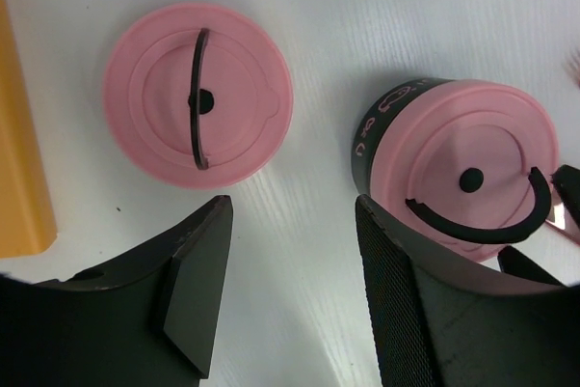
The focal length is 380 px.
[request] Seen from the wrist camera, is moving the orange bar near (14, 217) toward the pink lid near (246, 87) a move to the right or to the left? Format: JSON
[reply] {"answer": "right"}
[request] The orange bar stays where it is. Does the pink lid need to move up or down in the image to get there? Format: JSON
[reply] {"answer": "down"}
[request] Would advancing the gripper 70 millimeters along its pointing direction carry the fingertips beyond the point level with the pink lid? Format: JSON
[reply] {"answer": false}
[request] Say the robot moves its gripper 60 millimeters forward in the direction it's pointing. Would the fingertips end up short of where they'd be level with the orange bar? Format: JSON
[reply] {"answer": false}
